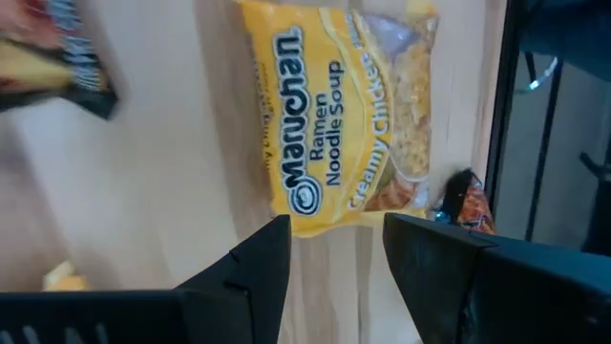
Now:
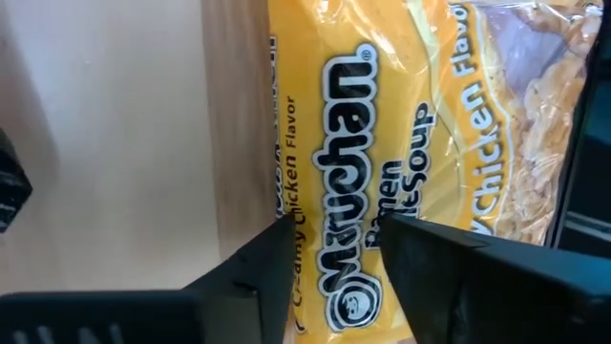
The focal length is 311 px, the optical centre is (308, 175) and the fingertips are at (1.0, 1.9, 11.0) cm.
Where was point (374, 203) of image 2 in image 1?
[311, 122]
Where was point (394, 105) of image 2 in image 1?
[314, 59]
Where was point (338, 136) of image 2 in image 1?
[286, 78]
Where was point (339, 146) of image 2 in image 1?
[288, 84]
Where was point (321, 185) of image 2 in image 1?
[281, 110]
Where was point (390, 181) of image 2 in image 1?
[321, 107]
